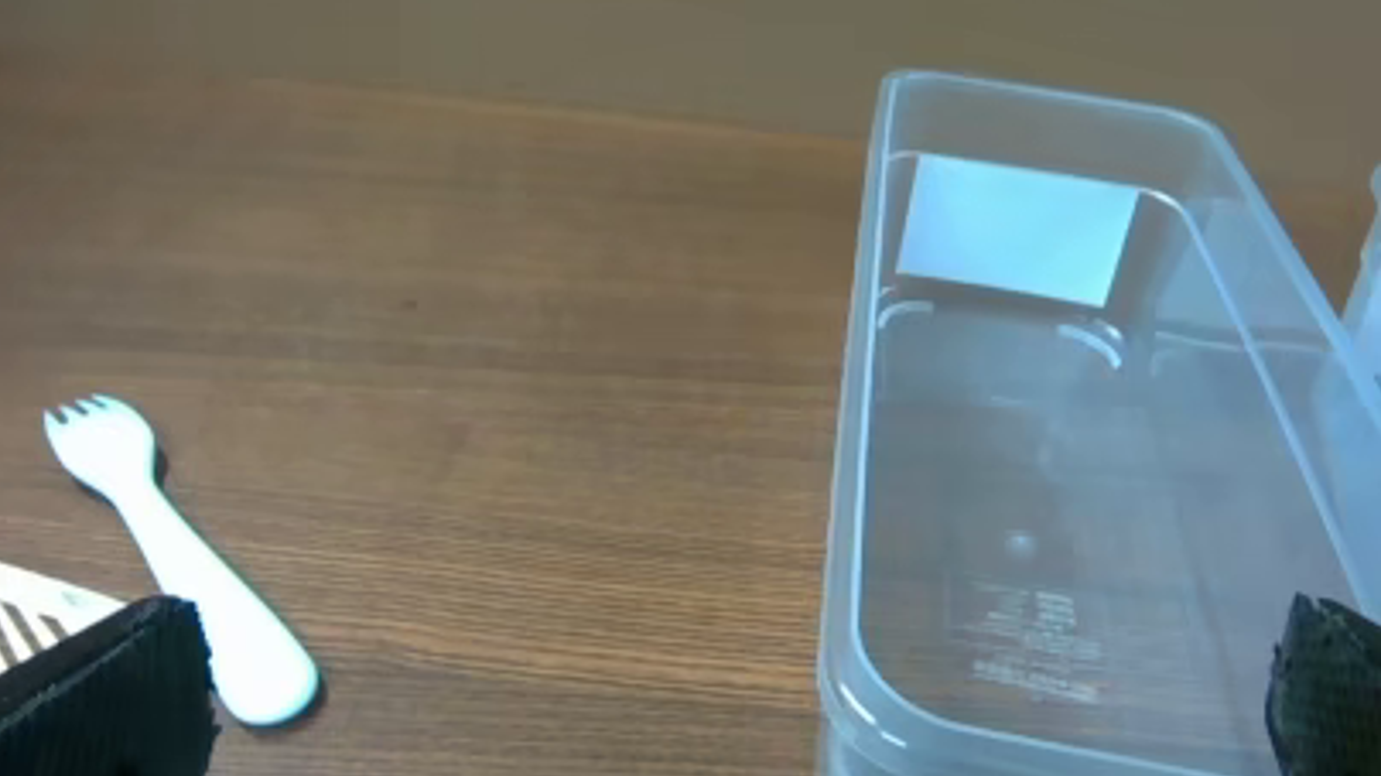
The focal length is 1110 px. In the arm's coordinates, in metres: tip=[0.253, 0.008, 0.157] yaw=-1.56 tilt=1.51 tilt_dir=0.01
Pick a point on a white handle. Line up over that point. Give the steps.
White handle: at (261, 664)
Going straight down, the gripper lands: below the picture
Gap right in the picture ~ -0.107 m
Gap up in the picture ~ 0.127 m
Picture right, in the arm's axes = (cos(yaw), sin(yaw)) = (cos(-1.56), sin(-1.56)) = (0.011, -1.000)
Picture up, in the arm's axes = (-sin(yaw), cos(yaw)) = (1.000, 0.011)
Move = gap right * picture right + gap up * picture up = -0.107 * (0.011, -1.000) + 0.127 * (1.000, 0.011) = (0.126, 0.108) m
Target = tip + move = (0.253, 0.008) + (0.126, 0.108) = (0.379, 0.116) m
Distance to move = sqrt(0.126**2 + 0.108**2) = 0.166 m
Lined up before the move (within 0.02 m)? 0.166 >= 0.02, so no
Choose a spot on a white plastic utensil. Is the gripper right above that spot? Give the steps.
White plastic utensil: at (97, 429)
Going straight down, the gripper lands: below the picture
Gap right in the picture ~ -0.190 m
Gap up in the picture ~ 0.211 m
Picture right, in the arm's axes = (cos(yaw), sin(yaw)) = (cos(-1.56), sin(-1.56)) = (0.011, -1.000)
Picture up, in the arm's axes = (-sin(yaw), cos(yaw)) = (1.000, 0.011)
Move = gap right * picture right + gap up * picture up = -0.190 * (0.011, -1.000) + 0.211 * (1.000, 0.011) = (0.209, 0.192) m
Target = tip + move = (0.253, 0.008) + (0.209, 0.192) = (0.462, 0.200) m
Distance to move = sqrt(0.209**2 + 0.192**2) = 0.284 m
Lined up (within 0.02 m)? 0.284 >= 0.02, so no
